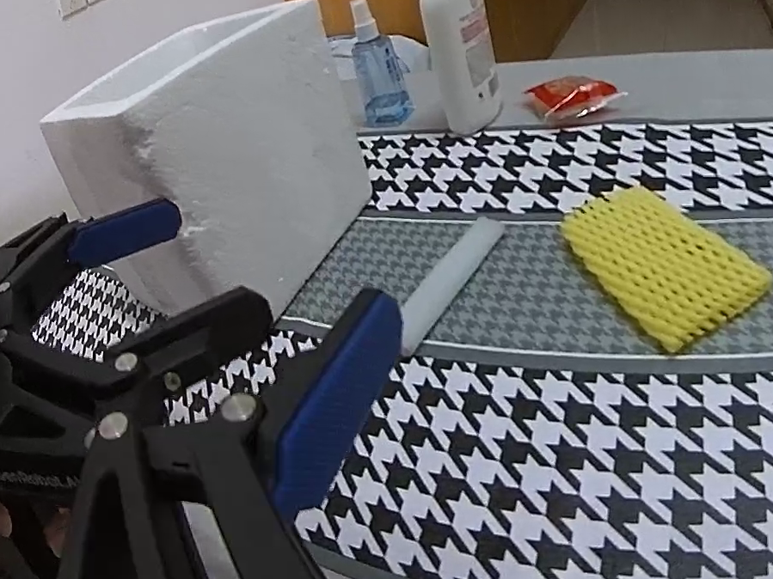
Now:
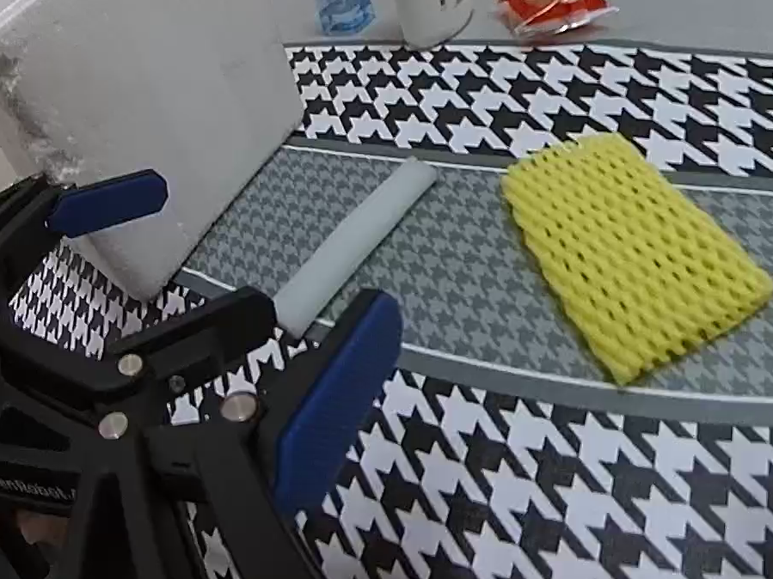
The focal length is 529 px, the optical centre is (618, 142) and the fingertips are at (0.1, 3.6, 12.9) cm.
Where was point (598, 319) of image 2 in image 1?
[649, 308]
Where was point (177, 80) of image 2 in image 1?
[279, 159]
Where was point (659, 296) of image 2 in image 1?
[690, 289]
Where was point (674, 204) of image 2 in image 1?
[692, 230]
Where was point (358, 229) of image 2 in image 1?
[446, 274]
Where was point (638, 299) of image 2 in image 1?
[675, 292]
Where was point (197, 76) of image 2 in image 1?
[293, 157]
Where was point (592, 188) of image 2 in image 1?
[630, 224]
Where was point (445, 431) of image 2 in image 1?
[545, 403]
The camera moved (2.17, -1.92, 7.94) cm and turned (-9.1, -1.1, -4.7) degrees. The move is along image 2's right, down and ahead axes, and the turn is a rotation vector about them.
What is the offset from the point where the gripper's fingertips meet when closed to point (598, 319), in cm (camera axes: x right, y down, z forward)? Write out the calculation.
In image 1: (649, 308)
Lens distortion: small
With the camera's turn undone = (649, 308) rotated by (9.1, 1.1, 4.7) degrees = (648, 222)
Disparity in y = 222 - 319 = -97 px
Pixels from centre = 222 - 142 = 80 px
Depth = (focal length * move down - pixels from centre * move ahead) / disparity = (529 * (-1.92) - 80 * 7.94) / (-97) = (-1015.68 - 635.2) / (-97) = -1650.88 / (-97) = 17.0 cm
Right of the camera: about -0.7 cm
Down from the camera: about 6.0 cm
From the fingertips = (right, down, depth) - fingertips = (-0.7, 6.0, 17.0) - (0.1, 3.6, 12.9) = (-0.8, 2.4, 4.1) cm
Between the fingers? no
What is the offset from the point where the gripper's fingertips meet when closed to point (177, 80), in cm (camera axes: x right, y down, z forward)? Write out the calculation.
In image 1: (279, 159)
Lens distortion: too large to triangulate
Depth: about 19.4 cm
Right of the camera: about -22.0 cm
Down from the camera: about -3.1 cm
From the fingertips = (right, down, depth) - fingertips = (-22.0, -3.1, 19.4) - (0.1, 3.6, 12.9) = (-22.1, -6.7, 6.5) cm
Between the fingers? no
